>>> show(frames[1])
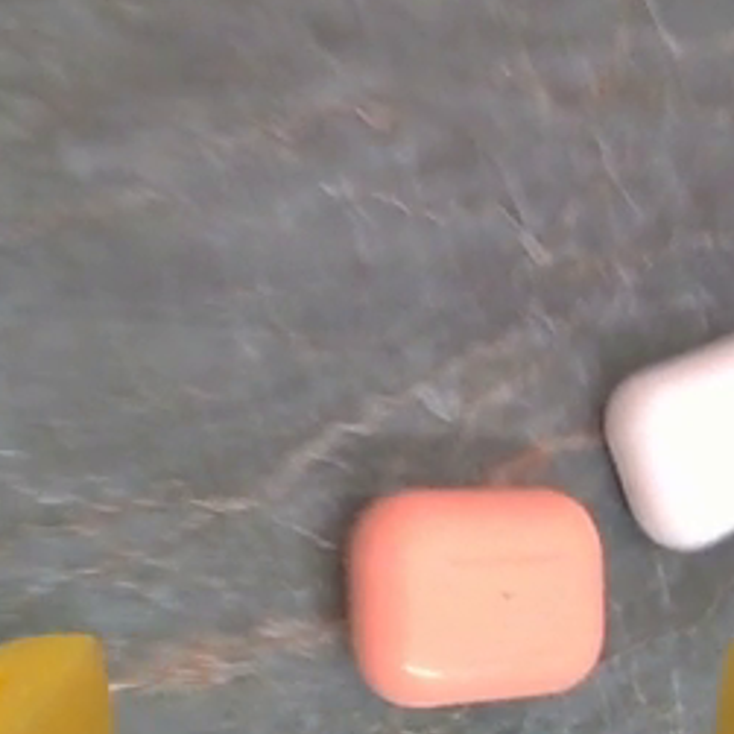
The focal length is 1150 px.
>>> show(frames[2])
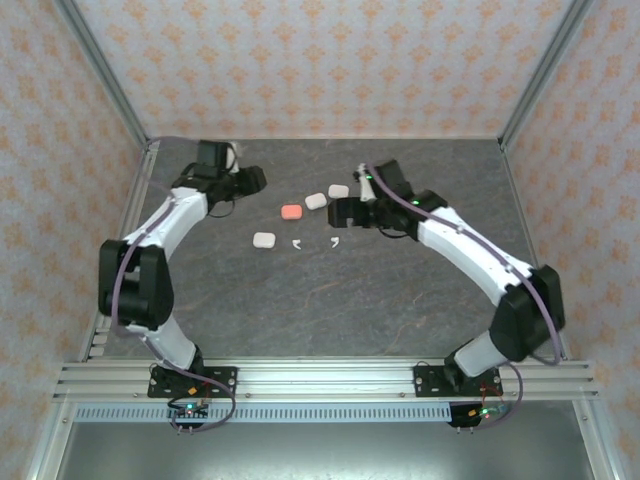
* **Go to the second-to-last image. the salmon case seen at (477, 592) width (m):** 0.058
